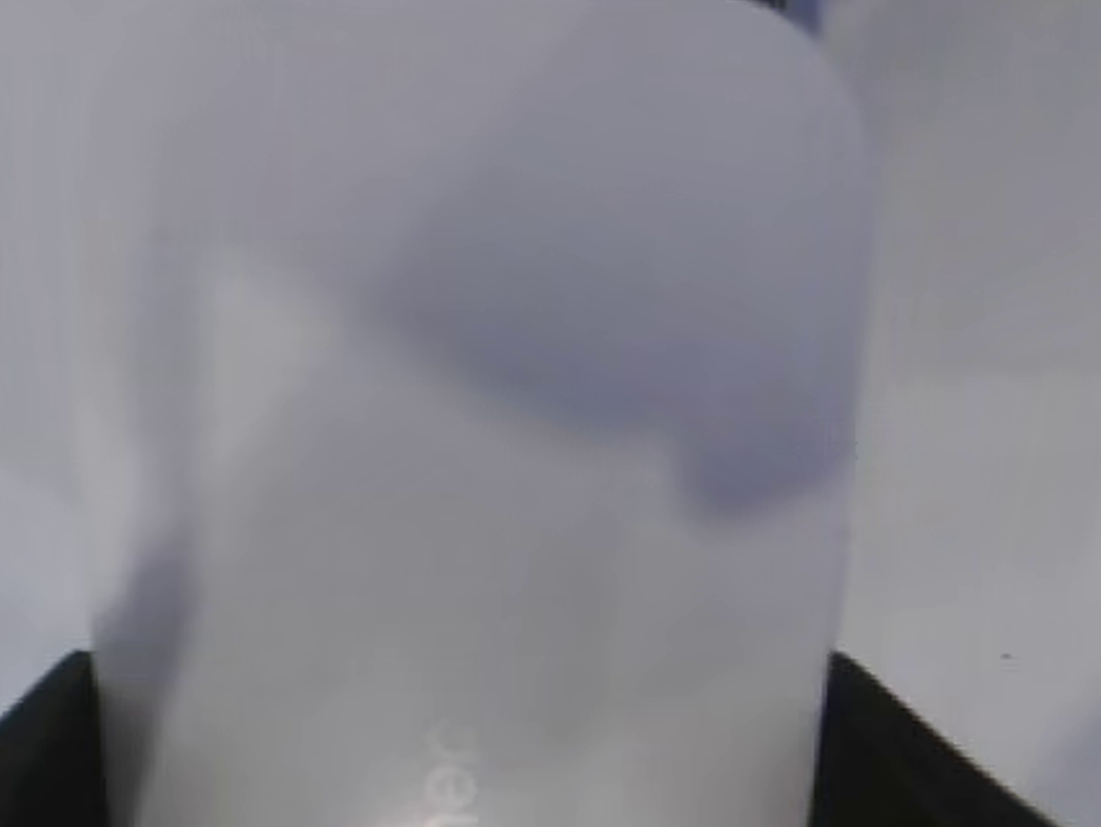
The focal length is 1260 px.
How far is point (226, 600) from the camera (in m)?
0.102
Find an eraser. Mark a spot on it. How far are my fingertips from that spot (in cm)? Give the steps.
Where the fingertips would meet: pixel (451, 727), depth ≈ 12.1 cm
Eraser: pixel (469, 484), depth ≈ 9.9 cm
Ahead = object depth − fingertip depth = 9.9 − 12.1 = -2.2 cm
Right of the fingertips ≈ 0.2 cm
Down from the fingertips ≈ -2.4 cm
Straight-line distance = √(ahead² + right² + down²) = √((-2.2)² + 0.2² + (-2.4)²) = 3.3 cm
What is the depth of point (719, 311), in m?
0.095
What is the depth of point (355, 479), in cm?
9.9
